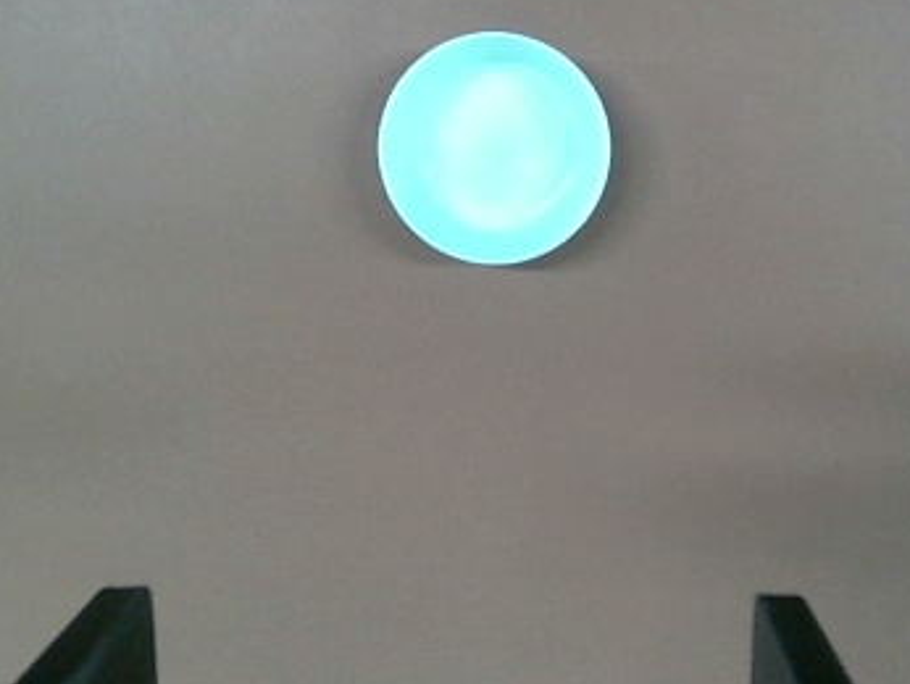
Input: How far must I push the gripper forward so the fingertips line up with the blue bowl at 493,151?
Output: about 409 mm
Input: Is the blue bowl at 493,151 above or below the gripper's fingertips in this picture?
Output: above
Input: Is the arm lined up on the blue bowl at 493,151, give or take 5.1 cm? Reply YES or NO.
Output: NO
